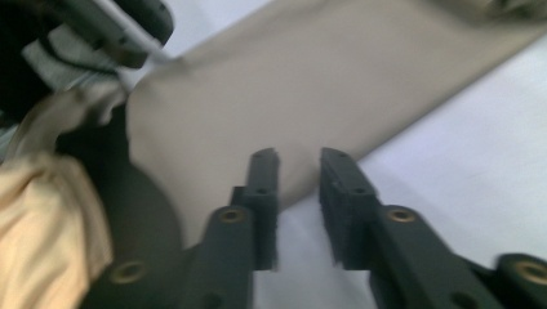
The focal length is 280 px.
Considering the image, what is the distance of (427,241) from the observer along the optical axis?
60 mm

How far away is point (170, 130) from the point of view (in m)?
0.149

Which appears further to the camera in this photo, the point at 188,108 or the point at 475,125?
the point at 188,108

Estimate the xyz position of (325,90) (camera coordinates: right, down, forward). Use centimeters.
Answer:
(2.7, -3.3, 14.1)

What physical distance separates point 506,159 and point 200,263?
0.433ft

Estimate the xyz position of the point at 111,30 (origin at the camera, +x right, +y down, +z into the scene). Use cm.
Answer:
(-7.4, -5.8, 12.8)

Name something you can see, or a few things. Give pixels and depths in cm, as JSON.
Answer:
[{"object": "trousers", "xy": [310, 77], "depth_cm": 14.9}]

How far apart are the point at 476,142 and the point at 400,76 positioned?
0.045 m

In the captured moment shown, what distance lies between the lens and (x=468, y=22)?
5.41 inches

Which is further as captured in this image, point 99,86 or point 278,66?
point 99,86

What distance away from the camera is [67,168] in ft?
0.827

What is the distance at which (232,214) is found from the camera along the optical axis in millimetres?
71

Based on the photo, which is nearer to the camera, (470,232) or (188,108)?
(470,232)

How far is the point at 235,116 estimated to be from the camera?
0.147m

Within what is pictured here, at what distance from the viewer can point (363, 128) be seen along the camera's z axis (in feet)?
0.399

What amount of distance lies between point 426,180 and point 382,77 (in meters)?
0.053

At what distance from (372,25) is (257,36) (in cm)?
6.7

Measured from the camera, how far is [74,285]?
17.2 centimetres
